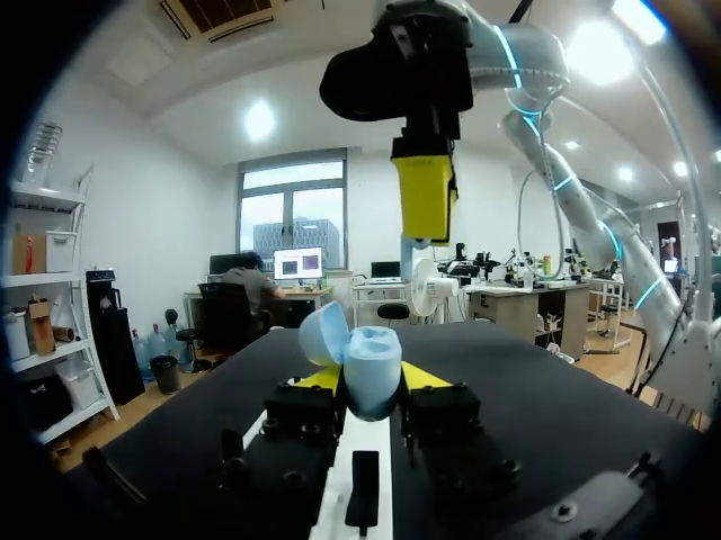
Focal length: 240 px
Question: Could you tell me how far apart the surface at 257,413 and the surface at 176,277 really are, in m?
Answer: 2.490

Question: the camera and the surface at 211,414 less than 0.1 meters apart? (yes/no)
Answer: no

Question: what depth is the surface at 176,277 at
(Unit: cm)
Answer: 186.2

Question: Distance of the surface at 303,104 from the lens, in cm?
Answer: 174.4

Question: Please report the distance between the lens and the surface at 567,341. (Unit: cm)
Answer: 128.2

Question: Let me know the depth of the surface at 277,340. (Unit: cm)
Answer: 58.0

